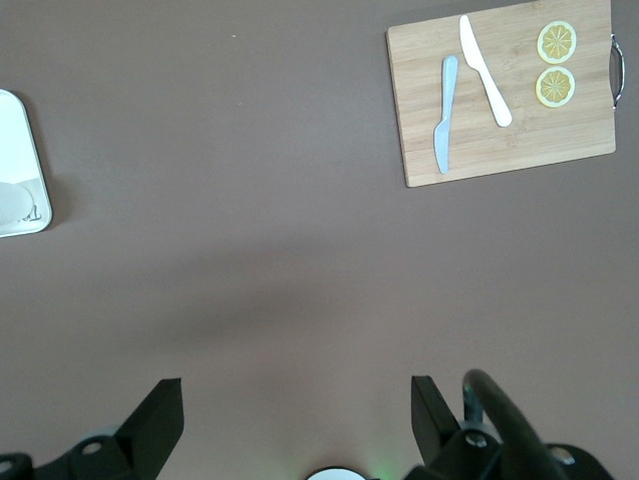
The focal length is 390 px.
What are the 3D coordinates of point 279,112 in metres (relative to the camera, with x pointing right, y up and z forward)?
(-0.062, 0.195, 0.599)

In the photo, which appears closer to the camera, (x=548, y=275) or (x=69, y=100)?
(x=69, y=100)

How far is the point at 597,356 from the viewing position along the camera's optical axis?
0.665m

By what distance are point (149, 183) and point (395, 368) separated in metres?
0.509

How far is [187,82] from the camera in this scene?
0.591 metres

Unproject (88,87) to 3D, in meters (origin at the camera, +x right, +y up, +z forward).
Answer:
(-0.353, 0.232, 0.592)

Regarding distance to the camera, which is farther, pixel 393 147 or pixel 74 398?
pixel 74 398

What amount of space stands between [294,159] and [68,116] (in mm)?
355

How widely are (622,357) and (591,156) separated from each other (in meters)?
0.357

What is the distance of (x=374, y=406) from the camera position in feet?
2.223

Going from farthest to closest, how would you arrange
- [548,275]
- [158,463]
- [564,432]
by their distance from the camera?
1. [564,432]
2. [548,275]
3. [158,463]

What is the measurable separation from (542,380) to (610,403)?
0.134 meters

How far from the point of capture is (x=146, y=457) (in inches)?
4.70

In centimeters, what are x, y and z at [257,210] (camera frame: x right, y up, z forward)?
(-9.9, 4.7, 62.3)

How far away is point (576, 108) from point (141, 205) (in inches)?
27.47

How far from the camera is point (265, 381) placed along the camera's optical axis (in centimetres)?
66.9

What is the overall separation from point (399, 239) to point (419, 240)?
33 mm

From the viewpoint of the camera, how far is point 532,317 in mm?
653

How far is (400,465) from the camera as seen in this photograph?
69.6cm

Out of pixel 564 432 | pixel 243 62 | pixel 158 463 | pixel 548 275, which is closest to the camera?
pixel 158 463

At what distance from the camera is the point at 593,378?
0.671 meters

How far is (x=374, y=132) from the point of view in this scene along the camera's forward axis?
1.981 ft

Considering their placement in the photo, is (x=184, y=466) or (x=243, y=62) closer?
(x=243, y=62)
